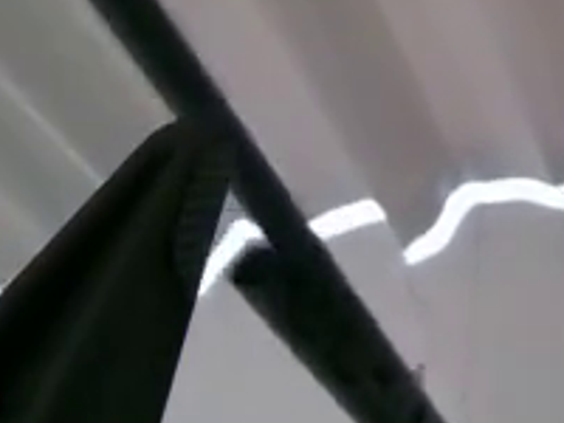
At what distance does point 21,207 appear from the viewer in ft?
4.90

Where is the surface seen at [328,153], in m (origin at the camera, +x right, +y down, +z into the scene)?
(0.067, -0.078, 1.262)

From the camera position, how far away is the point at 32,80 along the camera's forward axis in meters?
1.28

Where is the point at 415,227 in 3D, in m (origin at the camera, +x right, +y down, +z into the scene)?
(0.200, 0.025, 1.350)

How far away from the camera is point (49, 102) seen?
130.7 cm

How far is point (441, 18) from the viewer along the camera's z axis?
110.2cm

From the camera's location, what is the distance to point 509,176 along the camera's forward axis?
1.30 meters

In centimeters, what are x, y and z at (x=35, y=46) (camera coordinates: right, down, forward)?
(-29.8, -20.9, 123.7)

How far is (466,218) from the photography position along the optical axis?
4.418 feet

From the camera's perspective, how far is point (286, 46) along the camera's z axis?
1.12 meters

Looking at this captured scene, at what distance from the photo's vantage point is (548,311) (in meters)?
1.19

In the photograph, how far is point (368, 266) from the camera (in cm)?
138.3

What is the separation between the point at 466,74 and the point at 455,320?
1.118 feet
